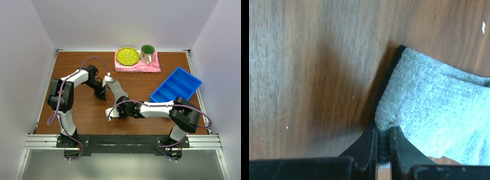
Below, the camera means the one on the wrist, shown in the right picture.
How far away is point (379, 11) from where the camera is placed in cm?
12.7

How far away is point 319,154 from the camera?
0.148 meters

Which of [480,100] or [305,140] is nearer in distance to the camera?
[305,140]

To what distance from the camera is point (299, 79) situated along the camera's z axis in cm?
12.6

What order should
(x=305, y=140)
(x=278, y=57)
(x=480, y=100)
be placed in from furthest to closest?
(x=480, y=100) → (x=305, y=140) → (x=278, y=57)

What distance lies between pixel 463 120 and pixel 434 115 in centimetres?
3.4

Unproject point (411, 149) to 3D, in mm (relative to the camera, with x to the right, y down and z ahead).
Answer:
(19, 27, 87)

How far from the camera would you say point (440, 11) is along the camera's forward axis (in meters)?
0.139

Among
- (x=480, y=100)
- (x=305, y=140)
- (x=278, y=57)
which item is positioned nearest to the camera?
(x=278, y=57)

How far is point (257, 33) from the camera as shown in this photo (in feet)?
0.369

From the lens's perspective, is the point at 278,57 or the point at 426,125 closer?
the point at 278,57

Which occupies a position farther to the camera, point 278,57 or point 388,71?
point 388,71

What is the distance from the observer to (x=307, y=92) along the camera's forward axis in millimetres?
130

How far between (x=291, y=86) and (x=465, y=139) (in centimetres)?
16.1

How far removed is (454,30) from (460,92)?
5.0cm

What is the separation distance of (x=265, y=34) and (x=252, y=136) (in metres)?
0.064

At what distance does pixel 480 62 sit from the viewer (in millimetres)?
165

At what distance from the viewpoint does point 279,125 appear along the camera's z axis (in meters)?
0.132

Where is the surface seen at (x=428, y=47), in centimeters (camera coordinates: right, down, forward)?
(4.4, -3.2, 14.5)

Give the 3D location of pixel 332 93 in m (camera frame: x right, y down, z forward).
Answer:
(-0.025, 0.002, 0.135)

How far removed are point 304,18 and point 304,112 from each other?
5.9cm

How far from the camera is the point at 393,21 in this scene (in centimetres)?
13.1

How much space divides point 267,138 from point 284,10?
81 millimetres
